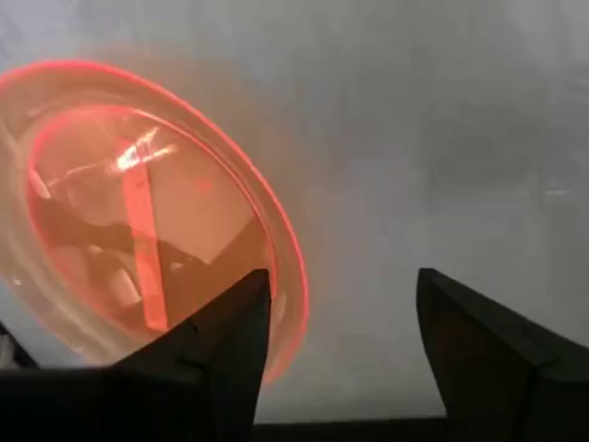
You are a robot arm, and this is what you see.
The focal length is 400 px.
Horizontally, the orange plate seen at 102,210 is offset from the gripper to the left.
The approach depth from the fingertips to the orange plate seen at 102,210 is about 9 centimeters.
